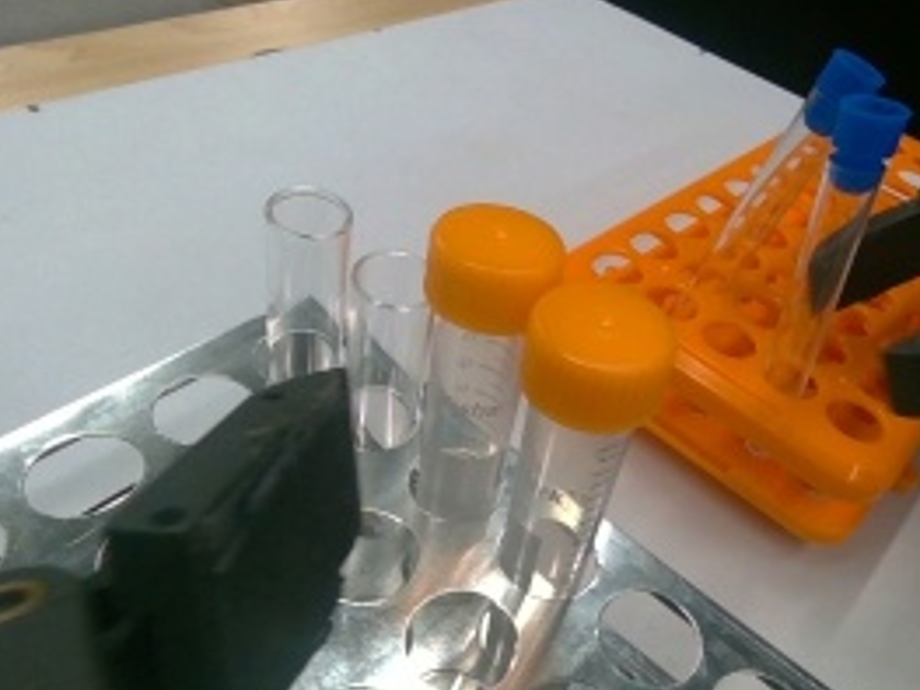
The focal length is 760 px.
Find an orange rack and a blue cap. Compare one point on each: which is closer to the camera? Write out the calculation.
Orange rack: at (809, 457), depth ≈ 21.2 cm
Blue cap: at (872, 117), depth ≈ 17.4 cm
Depths: 17.4 < 21.2
Closer: blue cap
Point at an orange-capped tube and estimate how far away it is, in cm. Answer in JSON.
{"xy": [599, 337], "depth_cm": 10.2}
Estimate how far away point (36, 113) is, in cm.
33.1
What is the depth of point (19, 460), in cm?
13.2
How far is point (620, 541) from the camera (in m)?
0.146
